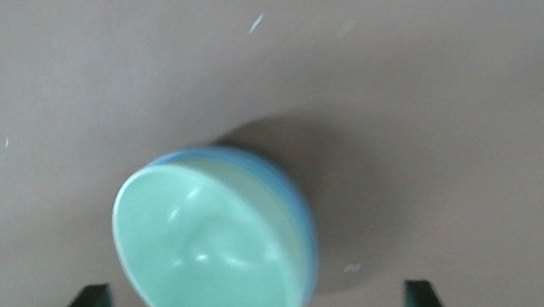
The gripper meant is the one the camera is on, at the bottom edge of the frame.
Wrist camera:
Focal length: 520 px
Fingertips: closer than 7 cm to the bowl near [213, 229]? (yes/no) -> no
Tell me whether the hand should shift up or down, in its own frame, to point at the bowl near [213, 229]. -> down
